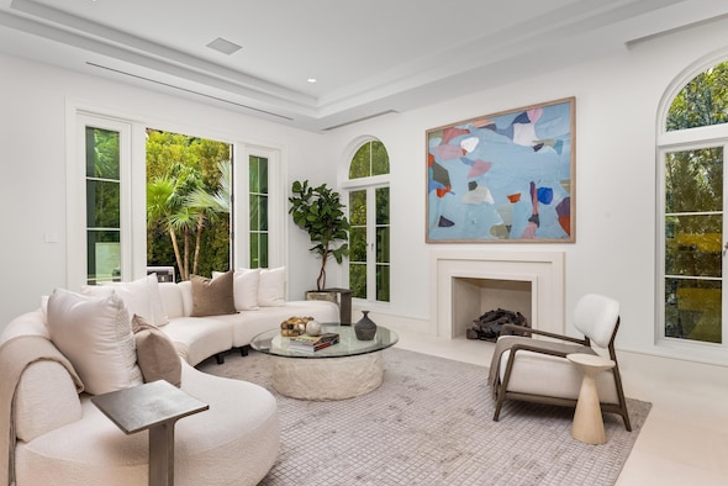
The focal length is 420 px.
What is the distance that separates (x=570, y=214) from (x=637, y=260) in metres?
0.75

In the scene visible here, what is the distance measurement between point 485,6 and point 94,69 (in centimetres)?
384

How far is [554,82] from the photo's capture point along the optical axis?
4.41 metres

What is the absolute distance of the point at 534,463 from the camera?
2.20m

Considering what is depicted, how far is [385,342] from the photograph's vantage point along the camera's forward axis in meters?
3.32

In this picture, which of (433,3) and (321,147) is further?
(321,147)

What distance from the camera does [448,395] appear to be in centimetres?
318

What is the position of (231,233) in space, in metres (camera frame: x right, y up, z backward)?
(-1.84, 0.13, -5.95)

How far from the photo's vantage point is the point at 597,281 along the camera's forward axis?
411cm

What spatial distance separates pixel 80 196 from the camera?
4.48 m

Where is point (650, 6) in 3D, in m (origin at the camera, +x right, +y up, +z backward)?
(2.17, 1.79, -3.16)

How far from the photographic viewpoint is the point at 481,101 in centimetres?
497

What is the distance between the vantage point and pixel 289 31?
13.0ft

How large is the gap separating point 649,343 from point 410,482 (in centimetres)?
300

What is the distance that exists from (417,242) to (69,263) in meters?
3.91

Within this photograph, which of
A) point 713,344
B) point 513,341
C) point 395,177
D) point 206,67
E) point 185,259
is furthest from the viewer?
point 185,259

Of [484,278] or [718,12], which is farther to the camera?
[484,278]

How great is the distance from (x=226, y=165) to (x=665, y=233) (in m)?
6.45

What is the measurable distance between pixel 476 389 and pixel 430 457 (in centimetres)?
117

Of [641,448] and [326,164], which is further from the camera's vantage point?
[326,164]

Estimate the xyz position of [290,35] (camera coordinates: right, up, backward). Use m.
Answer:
(-0.69, 1.97, -4.05)

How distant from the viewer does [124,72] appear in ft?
14.5

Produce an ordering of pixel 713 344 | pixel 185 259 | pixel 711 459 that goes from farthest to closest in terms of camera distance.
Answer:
pixel 185 259, pixel 713 344, pixel 711 459
